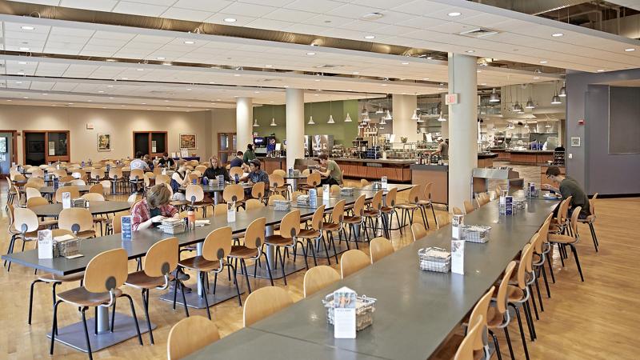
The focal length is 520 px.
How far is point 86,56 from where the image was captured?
1017cm

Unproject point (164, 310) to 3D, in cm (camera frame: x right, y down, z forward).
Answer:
(-154, 128, 512)

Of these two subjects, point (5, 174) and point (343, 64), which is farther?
point (5, 174)

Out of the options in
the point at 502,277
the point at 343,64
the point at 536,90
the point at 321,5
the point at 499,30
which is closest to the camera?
the point at 502,277

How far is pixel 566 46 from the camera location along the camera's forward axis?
8.67 m

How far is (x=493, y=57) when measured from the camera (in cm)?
989

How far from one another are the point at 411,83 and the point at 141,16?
963 centimetres

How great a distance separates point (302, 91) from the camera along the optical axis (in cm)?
1627

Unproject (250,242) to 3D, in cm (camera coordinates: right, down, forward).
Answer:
(-71, 64, 533)

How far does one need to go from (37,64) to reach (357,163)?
10.8m

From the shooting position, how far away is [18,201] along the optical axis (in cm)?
934

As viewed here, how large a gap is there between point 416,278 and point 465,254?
82cm

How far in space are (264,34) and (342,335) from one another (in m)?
6.84

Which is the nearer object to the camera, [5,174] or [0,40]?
[0,40]

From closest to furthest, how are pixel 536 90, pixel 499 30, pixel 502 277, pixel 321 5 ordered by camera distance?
pixel 502 277 < pixel 321 5 < pixel 499 30 < pixel 536 90

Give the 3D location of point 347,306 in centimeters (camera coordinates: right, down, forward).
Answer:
(13, 61, 251)

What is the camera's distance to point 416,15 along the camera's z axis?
646cm

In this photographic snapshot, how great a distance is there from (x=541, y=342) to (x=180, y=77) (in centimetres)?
1052

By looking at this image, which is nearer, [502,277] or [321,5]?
[502,277]

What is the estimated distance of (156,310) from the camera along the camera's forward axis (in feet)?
16.8

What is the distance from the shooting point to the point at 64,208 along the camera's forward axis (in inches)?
257

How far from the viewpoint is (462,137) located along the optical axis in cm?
1021

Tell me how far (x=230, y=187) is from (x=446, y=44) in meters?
4.29
